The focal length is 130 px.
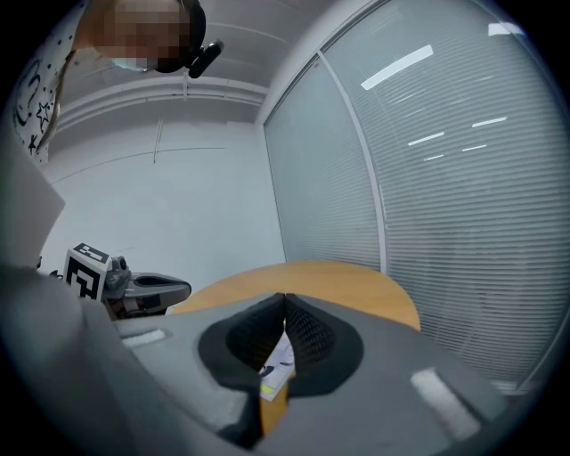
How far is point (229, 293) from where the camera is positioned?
2.018 ft

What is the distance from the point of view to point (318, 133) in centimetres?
89.1

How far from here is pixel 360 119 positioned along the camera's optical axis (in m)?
0.608

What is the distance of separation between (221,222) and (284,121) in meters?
1.308

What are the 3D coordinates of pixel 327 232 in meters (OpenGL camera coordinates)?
(0.305, -0.044, -0.991)

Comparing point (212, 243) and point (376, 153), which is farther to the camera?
point (212, 243)

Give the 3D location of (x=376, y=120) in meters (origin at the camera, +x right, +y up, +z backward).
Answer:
(0.485, 0.578, -0.535)

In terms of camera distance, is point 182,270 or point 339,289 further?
point 182,270

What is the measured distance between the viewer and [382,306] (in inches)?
13.23

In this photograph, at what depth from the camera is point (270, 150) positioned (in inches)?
60.64

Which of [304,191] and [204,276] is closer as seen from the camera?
[304,191]

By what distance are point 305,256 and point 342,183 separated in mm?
739

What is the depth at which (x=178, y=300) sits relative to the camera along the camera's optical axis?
15.8 centimetres

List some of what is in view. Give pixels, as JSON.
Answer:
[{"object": "book", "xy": [277, 363]}]

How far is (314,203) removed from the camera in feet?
3.478

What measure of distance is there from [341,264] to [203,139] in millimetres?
2120

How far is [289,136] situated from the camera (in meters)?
1.190

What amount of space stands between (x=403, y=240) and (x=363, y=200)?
1.016ft
